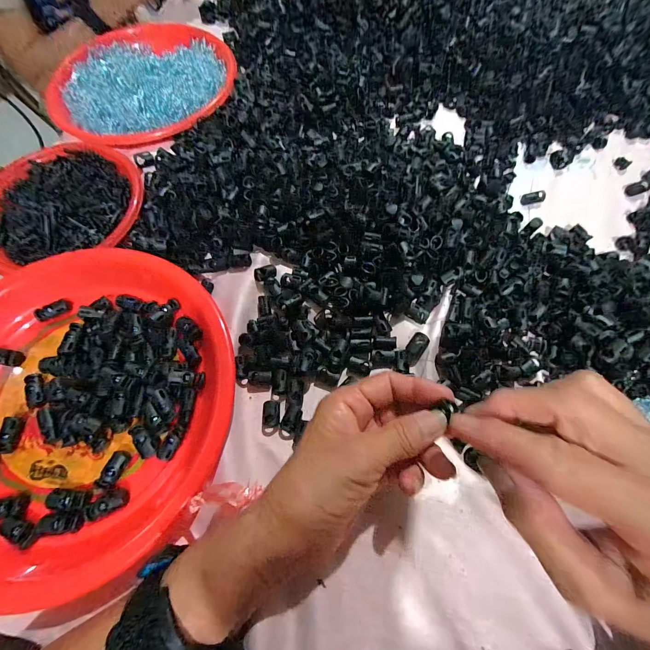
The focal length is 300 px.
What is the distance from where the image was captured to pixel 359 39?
0.360 metres

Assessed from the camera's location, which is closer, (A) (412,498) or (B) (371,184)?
(A) (412,498)

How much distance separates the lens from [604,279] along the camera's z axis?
0.254 metres

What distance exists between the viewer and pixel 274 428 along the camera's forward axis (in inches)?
9.65

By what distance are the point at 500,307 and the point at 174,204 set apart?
0.321 metres

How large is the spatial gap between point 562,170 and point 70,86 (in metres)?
0.590

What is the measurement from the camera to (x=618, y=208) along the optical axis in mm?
314

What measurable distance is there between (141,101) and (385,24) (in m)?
0.305

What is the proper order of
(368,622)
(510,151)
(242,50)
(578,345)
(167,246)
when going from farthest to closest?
1. (242,50)
2. (510,151)
3. (167,246)
4. (578,345)
5. (368,622)

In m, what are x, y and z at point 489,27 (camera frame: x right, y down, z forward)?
(0.197, -0.356, 0.360)

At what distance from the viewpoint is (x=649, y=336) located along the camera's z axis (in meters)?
0.231

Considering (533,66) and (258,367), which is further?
(533,66)

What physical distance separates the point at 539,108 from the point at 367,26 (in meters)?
0.224

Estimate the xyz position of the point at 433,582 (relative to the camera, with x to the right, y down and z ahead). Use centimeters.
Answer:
(7.4, 17.6, 20.5)

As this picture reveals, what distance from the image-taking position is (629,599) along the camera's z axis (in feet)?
0.405

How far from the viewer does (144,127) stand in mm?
341

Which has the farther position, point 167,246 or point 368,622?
point 167,246

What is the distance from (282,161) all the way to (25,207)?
0.844ft

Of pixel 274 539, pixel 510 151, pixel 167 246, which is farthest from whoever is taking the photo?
pixel 510 151

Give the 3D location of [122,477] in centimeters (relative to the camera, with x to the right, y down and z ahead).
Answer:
(-15.5, 11.7, 23.0)

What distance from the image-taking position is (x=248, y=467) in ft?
0.775

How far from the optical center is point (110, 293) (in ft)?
0.923

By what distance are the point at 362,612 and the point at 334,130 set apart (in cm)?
44.1
